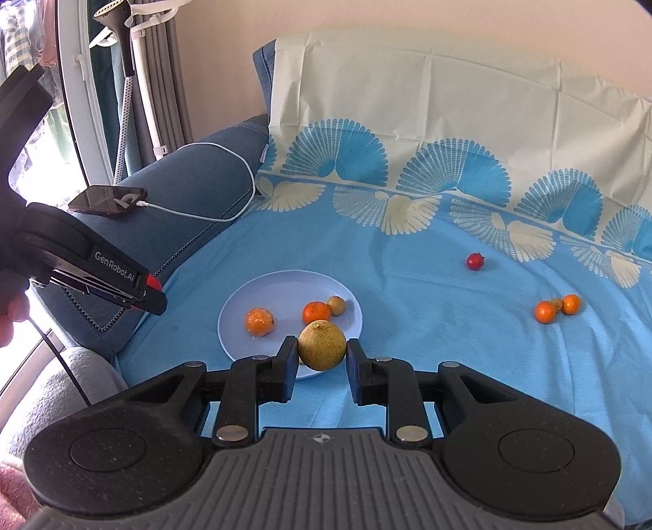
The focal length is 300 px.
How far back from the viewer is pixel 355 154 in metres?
0.683

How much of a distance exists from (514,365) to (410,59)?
0.639 metres

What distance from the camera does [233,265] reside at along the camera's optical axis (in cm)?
52.6

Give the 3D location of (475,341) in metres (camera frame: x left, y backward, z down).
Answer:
(-0.214, -0.384, 0.096)

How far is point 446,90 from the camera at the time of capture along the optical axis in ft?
1.800

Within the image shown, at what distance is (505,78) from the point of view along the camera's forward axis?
48.6cm

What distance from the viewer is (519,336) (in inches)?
14.96

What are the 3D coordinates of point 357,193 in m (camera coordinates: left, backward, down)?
(-0.079, -0.697, -0.188)

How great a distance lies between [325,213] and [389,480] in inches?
24.75

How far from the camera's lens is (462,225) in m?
0.586

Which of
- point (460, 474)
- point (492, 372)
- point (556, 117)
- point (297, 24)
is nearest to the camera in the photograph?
point (460, 474)

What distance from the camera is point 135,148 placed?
2.585 feet

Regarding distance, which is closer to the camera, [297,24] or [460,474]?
[460,474]

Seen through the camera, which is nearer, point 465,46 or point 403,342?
point 403,342

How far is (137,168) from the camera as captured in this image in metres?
0.828

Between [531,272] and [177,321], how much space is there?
619 millimetres

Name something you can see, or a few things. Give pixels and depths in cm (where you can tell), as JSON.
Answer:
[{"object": "yellow-green fruit", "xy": [322, 345], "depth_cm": 12.6}, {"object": "window", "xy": [41, 134]}]

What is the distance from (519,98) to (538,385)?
589mm
